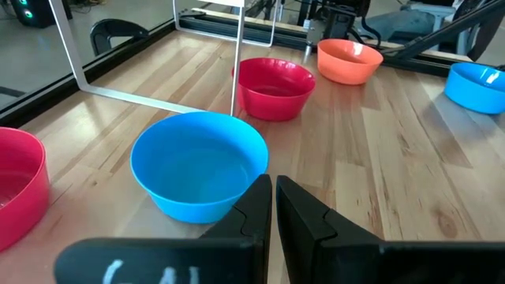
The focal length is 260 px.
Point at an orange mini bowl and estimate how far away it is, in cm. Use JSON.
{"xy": [349, 66], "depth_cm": 42.9}
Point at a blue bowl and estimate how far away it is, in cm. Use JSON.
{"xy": [199, 160], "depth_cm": 27.3}
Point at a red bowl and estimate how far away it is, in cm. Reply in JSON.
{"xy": [276, 87], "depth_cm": 40.7}
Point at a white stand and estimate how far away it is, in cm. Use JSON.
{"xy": [104, 91], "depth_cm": 35.4}
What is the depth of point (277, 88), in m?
0.407
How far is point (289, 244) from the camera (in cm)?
8.3
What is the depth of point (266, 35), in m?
0.574
